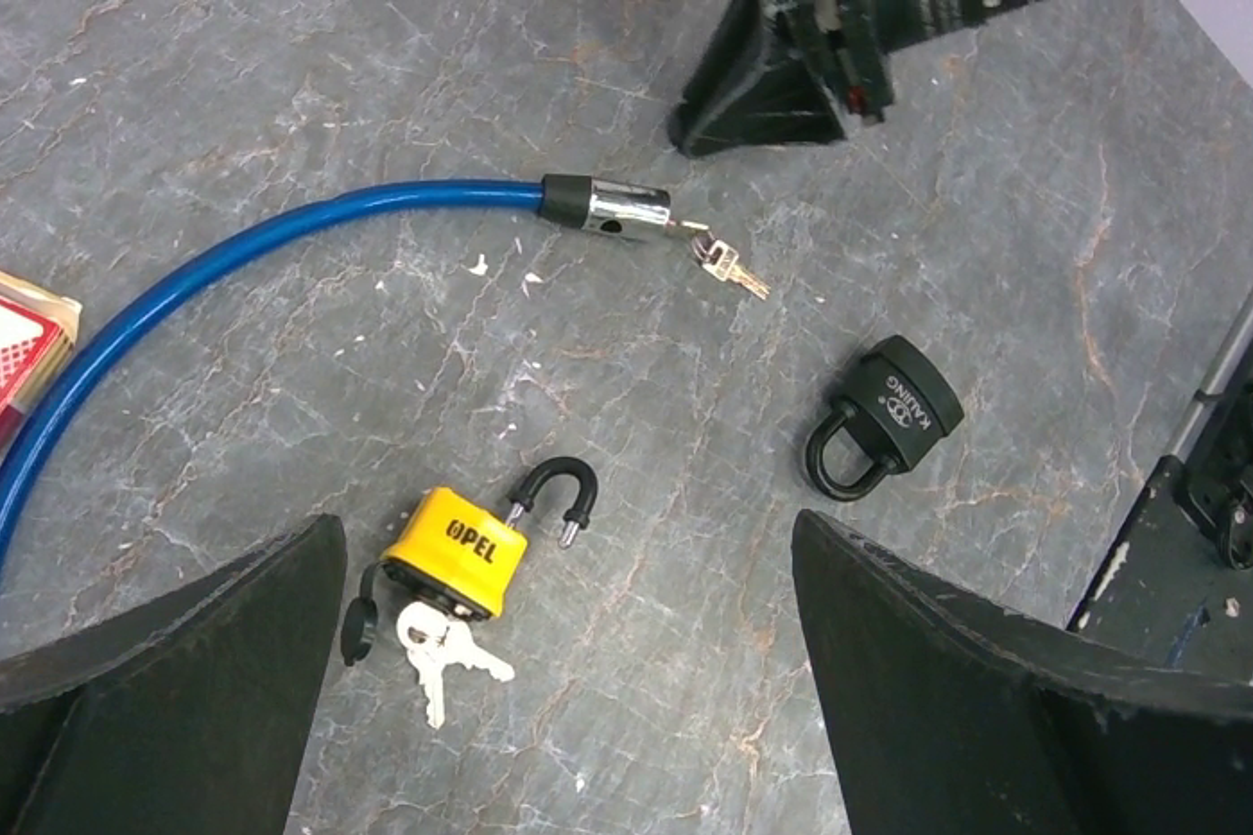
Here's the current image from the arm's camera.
An instruction says 'move ___ from the black padlock at (x=897, y=411) to reach the yellow OPEL padlock at (x=454, y=554)' in the camera's view. Which word would make it wrong, left or right?
right
If the black padlock at (x=897, y=411) and the black shackle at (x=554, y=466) got mixed up and traded places, where would the black shackle sit relative to the black padlock at (x=897, y=411) afterward, right or left?
right
Scanning this photo from top to bottom, which of the key at (x=712, y=251) or the yellow OPEL padlock at (x=454, y=554) do you reach last?
the yellow OPEL padlock
Turning the picture a quarter turn counterclockwise, is the key at (x=712, y=251) then above or below the yellow OPEL padlock at (x=454, y=554)?
above
